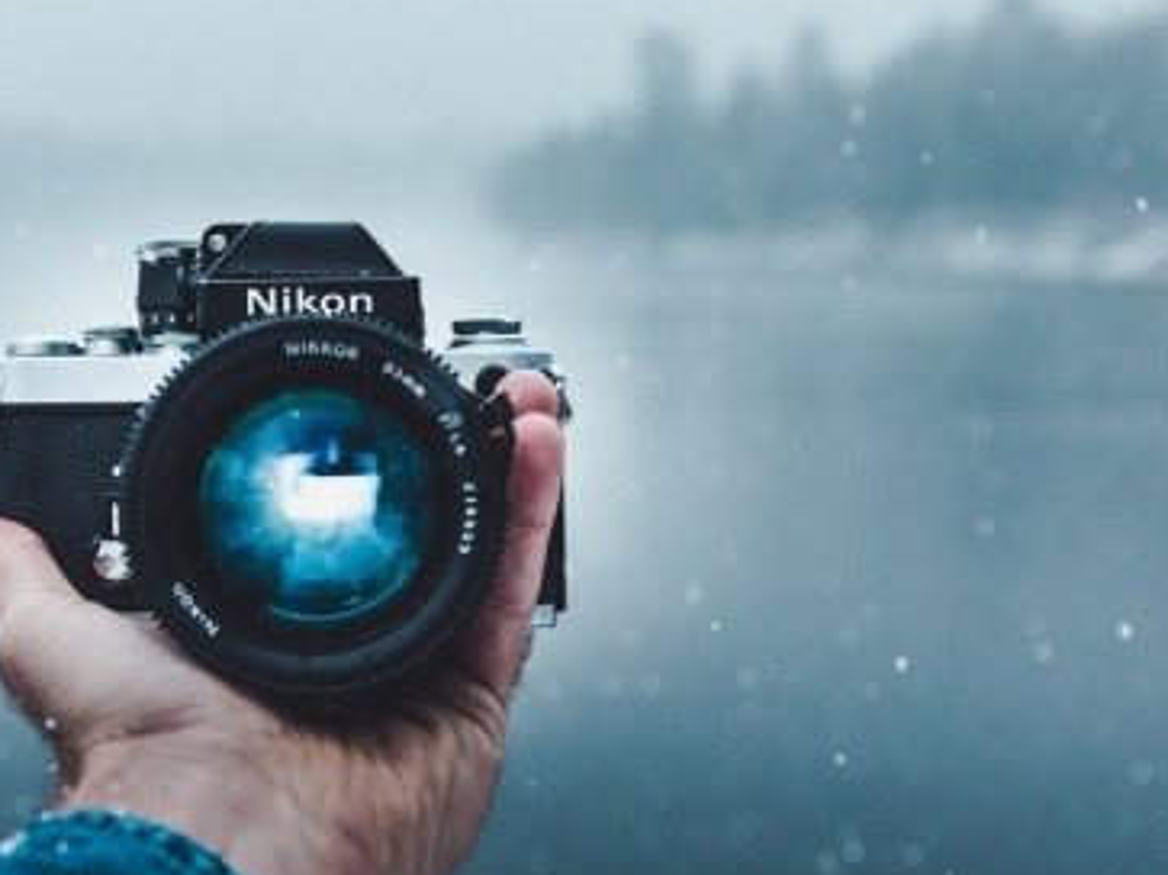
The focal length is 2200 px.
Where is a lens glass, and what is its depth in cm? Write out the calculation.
Location: (316, 506)
Edge pixels: (201, 468), (429, 545)
Span in the image = √((429 - 201)² + (545 - 468)²) = 241 px
Actual span ≈ 5.8 cm
Distance from the camera = focal length · actual span / span in the image = 2200 · 5.8 / 241 = 52.9 cm
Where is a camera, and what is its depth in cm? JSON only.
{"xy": [268, 455], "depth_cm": 53.8}
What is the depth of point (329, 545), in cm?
53.0
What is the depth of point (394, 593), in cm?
52.4
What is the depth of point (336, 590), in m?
0.529
